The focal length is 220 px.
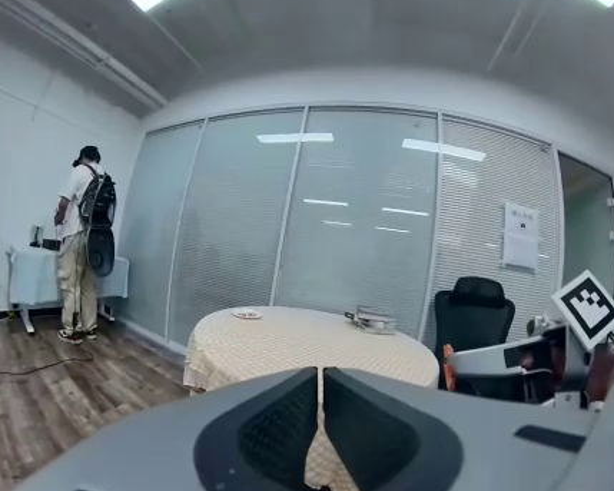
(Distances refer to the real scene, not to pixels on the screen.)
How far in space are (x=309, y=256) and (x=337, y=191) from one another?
531 millimetres

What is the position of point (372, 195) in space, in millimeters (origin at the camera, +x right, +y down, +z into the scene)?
(473, -367, 1517)

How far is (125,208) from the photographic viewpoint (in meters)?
2.22

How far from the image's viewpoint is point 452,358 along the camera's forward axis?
180 millimetres

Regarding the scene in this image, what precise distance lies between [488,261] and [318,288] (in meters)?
1.24

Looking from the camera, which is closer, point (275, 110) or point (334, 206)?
point (334, 206)

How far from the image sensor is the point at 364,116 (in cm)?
161.4

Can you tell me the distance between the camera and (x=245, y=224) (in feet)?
5.74

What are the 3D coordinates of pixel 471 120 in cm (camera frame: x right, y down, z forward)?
(130.0, -102.7, 136.6)

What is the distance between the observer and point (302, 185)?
5.463 ft

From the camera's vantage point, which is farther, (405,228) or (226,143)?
(226,143)

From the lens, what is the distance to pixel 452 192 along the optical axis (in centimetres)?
136.4

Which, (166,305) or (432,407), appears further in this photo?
(166,305)

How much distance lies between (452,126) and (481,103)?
0.42m

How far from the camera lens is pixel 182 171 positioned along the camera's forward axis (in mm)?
2023

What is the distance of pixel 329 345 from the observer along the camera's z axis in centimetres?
76.9

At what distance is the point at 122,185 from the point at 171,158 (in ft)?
2.66

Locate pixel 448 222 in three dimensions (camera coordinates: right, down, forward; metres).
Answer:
(0.984, -0.174, 1.349)

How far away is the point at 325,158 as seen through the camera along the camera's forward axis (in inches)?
64.85

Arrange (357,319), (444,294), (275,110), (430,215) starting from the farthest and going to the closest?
(275,110), (430,215), (444,294), (357,319)

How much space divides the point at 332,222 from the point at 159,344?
205.4 cm

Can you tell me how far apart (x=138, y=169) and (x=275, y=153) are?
1.89 metres

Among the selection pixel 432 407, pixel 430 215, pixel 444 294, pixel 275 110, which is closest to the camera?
pixel 432 407
